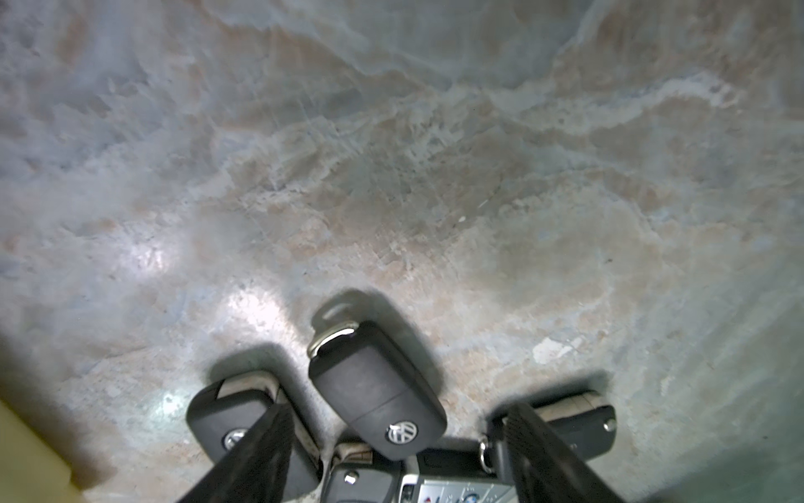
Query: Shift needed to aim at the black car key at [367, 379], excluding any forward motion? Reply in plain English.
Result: It needs 1.1 centimeters to the left and 0.1 centimeters up.
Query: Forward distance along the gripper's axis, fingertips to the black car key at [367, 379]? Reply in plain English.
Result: 1.3 centimeters from the fingertips.
